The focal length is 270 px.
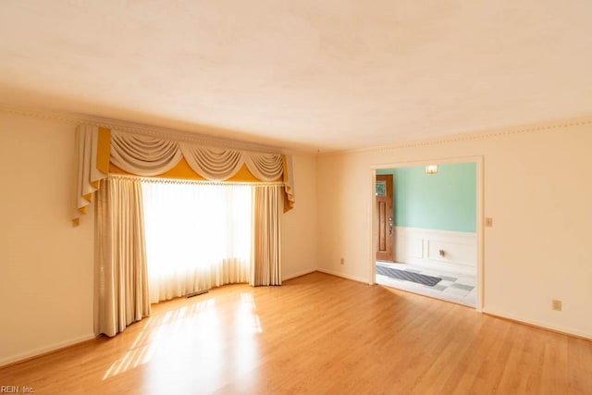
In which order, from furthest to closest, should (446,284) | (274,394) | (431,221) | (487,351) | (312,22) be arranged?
(431,221)
(446,284)
(487,351)
(274,394)
(312,22)

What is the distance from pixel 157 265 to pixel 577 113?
18.0ft

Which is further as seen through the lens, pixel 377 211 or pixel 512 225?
pixel 377 211

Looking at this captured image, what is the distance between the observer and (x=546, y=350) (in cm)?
276

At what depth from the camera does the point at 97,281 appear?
304 centimetres

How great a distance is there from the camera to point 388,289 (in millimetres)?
4609

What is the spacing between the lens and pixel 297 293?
4.37 m

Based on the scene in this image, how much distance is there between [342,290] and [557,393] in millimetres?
2730

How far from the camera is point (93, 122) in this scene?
2.98 m

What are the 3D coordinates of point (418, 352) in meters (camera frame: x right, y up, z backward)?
(1.25, -1.59, -2.71)

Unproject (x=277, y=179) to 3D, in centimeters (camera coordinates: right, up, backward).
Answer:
(-33, 32, -479)

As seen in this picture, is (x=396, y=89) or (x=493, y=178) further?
(x=493, y=178)

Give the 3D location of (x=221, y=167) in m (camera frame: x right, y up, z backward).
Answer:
(-1.11, 0.44, -3.96)

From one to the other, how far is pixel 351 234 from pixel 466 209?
261 cm

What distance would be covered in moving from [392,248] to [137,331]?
5471 millimetres

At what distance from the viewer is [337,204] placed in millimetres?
5355

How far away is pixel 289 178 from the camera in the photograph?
16.3 feet

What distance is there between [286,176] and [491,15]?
12.5 ft

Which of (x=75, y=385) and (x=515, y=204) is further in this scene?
(x=515, y=204)

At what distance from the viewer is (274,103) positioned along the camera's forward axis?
248cm

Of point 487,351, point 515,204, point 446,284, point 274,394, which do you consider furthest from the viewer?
point 446,284

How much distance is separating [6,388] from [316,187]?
16.0ft

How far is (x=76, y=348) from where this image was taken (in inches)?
111
